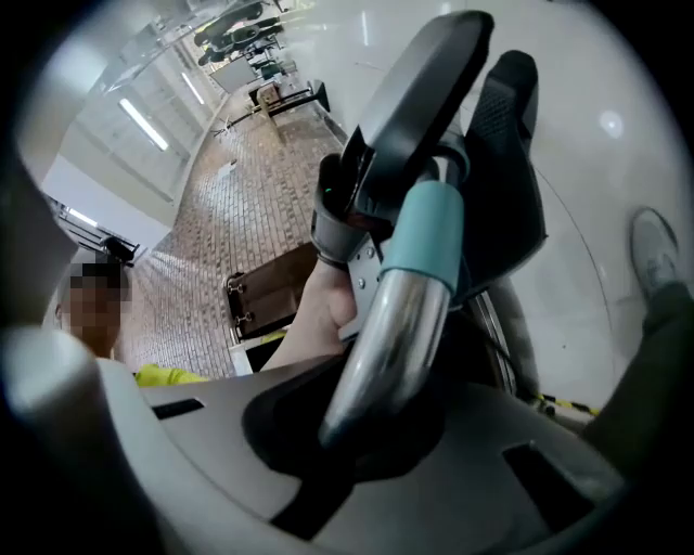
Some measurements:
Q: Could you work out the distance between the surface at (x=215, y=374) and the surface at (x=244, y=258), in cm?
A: approx 97.4 centimetres
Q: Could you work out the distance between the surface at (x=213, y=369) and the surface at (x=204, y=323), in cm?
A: approx 38.3 centimetres
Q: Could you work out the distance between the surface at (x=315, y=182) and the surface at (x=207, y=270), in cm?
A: approx 118.3 centimetres
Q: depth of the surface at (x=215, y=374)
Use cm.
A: Maybe 97.8 centimetres.
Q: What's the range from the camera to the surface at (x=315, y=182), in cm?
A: About 113.2 centimetres from the camera.
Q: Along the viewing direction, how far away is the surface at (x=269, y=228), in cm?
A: I'd estimate 112.2 centimetres.
